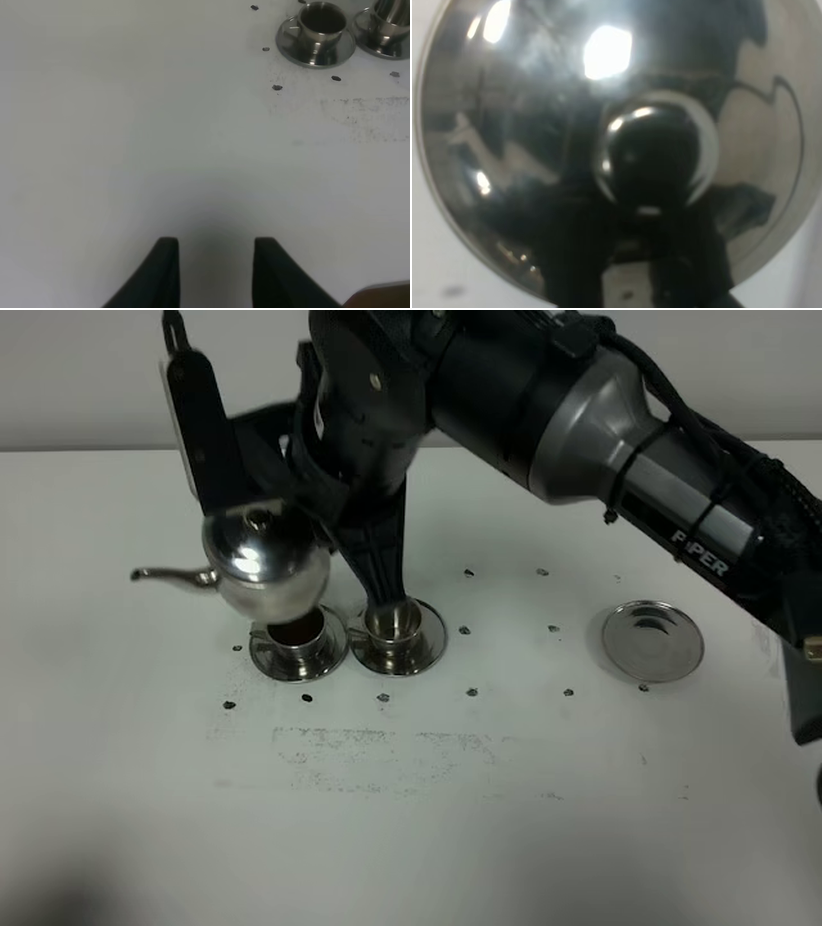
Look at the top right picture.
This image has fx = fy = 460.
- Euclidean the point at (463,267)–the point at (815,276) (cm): 37.2
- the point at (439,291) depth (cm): 32.4
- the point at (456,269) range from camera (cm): 32.7
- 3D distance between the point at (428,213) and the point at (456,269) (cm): 4.5
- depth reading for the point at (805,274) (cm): 49.5
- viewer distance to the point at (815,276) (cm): 50.5
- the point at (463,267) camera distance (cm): 32.9
